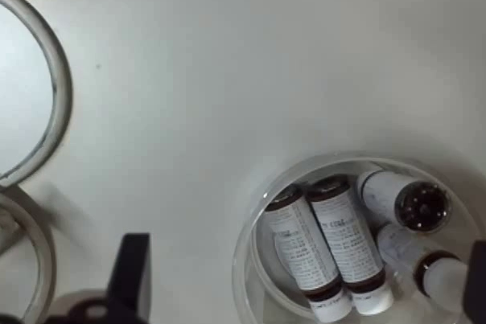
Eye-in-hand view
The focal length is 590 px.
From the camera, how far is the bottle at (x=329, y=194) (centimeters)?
32.0 cm.
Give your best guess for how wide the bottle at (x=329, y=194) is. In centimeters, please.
2.3 cm.
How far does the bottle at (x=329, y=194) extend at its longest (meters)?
0.083 m.
